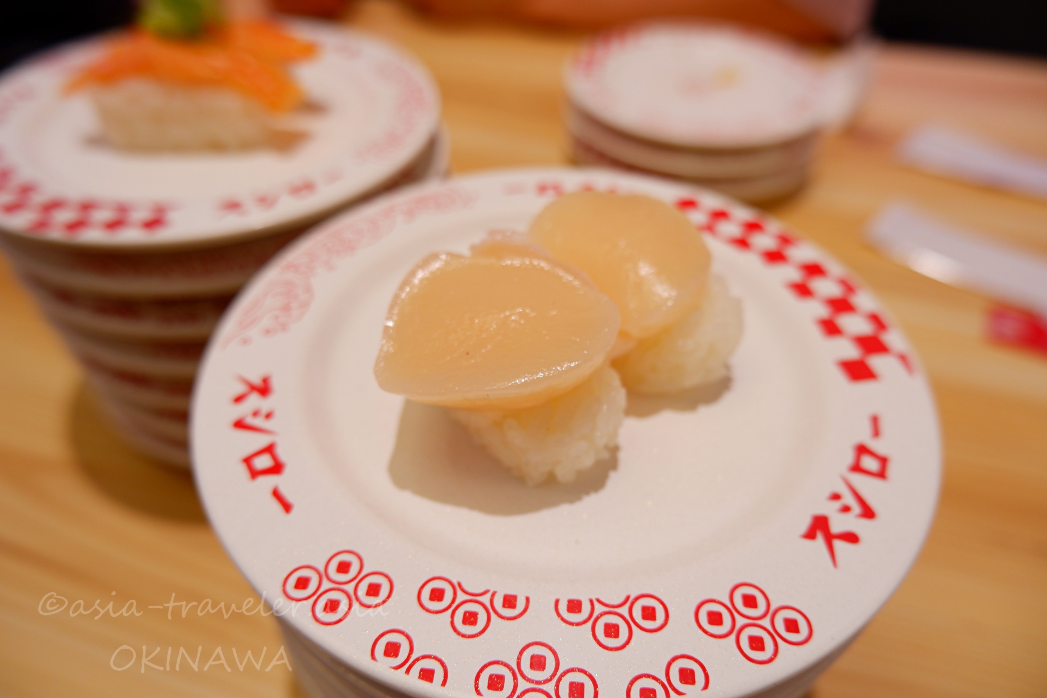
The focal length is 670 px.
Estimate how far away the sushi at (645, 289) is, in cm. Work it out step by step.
Endpoints: (584, 191), (711, 383)
Real size ≈ 4.9 cm
Size in pixels = sqrt((711 - 584)^2 + (383 - 191)^2) = 230 px
Depth = focal length * real size / size in pixels = 670 * 4.9 / 230 = 14.3 cm
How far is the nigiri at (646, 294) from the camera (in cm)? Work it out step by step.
Endpoints: (581, 190), (708, 383)
Real size ≈ 4.9 cm
Size in pixels = sqrt((708 - 581)^2 + (383 - 190)^2) = 231 px
Depth = focal length * real size / size in pixels = 670 * 4.9 / 231 = 14.2 cm
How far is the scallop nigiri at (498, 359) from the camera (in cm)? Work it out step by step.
Endpoints: (402, 282), (620, 425)
Real size ≈ 5.1 cm
Size in pixels = sqrt((620 - 402)^2 + (425 - 282)^2) = 261 px
Depth = focal length * real size / size in pixels = 670 * 5.1 / 261 = 13.1 cm
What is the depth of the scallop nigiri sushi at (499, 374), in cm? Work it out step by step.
Endpoints: (402, 281), (621, 425)
Real size ≈ 5.1 cm
Size in pixels = sqrt((621 - 402)^2 + (425 - 281)^2) = 262 px
Depth = focal length * real size / size in pixels = 670 * 5.1 / 262 = 13.0 cm
